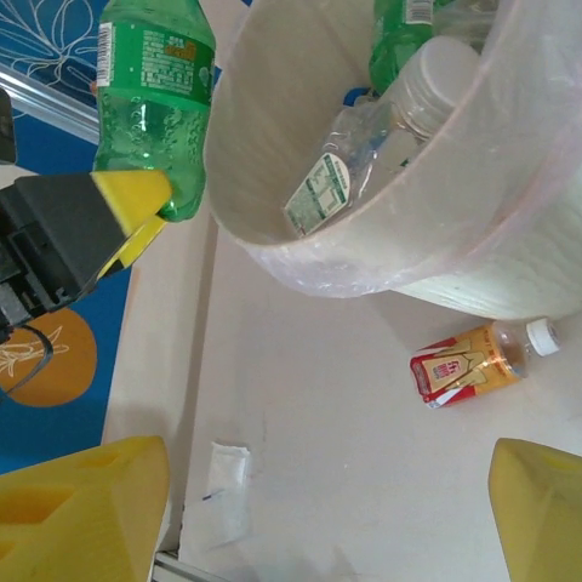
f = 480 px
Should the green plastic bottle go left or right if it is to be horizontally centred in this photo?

right

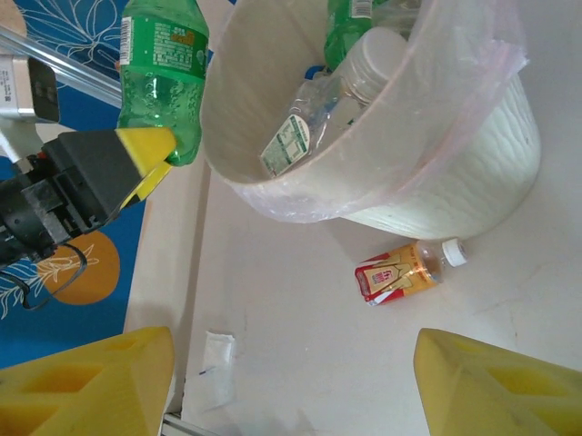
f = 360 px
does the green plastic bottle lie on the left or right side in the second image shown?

left

